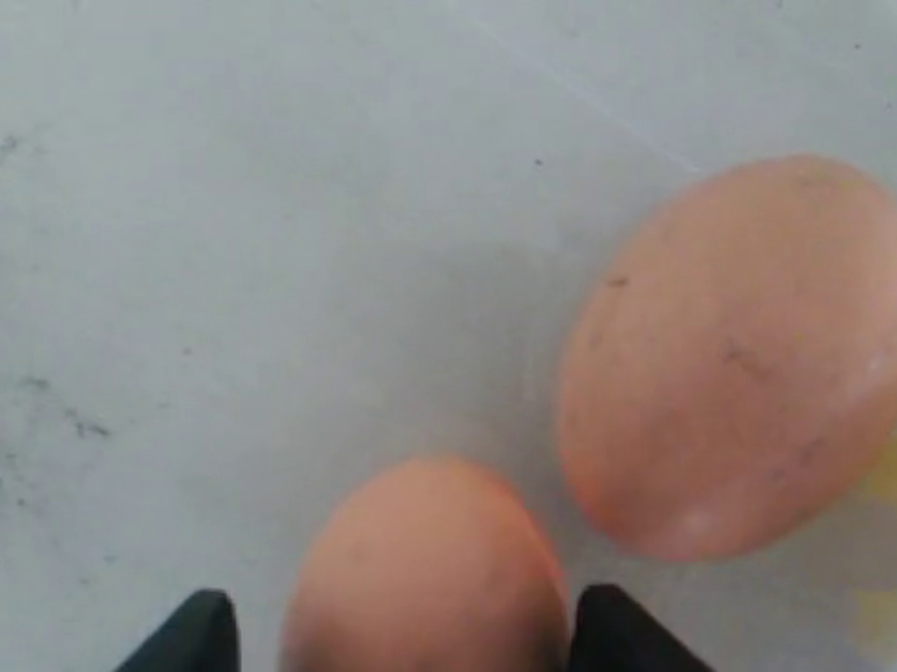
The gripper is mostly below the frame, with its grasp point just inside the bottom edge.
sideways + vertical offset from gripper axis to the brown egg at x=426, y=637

0.2 cm to the right / 0.7 cm up

